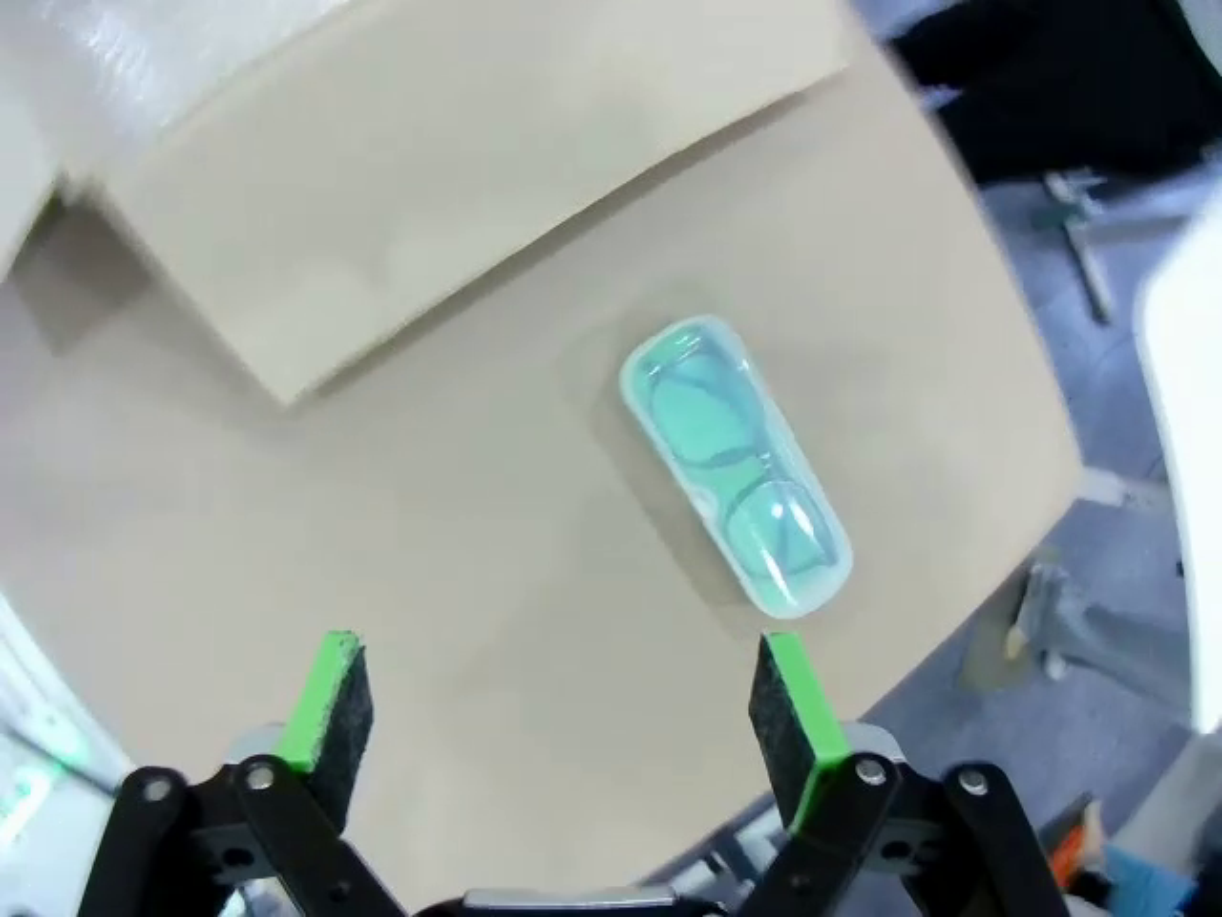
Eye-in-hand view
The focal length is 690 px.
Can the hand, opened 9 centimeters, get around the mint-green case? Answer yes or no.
yes
